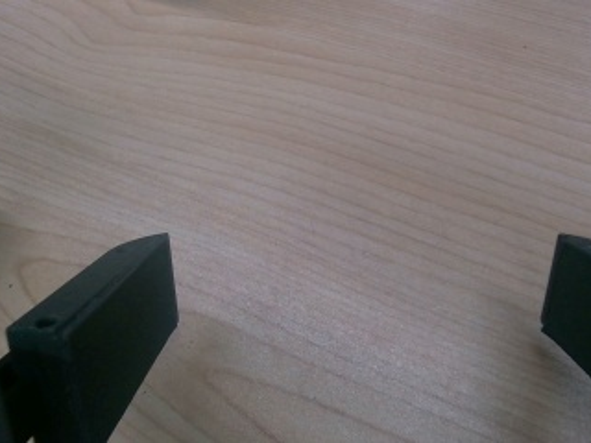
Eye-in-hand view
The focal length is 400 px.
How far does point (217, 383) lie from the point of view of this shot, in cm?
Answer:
10.1 centimeters
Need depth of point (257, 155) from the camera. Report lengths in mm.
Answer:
138 millimeters
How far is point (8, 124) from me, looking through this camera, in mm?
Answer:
157 millimeters
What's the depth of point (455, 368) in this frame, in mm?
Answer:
96 millimeters
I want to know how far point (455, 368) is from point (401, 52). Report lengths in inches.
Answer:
4.8 inches
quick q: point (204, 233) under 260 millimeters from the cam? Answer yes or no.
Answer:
yes
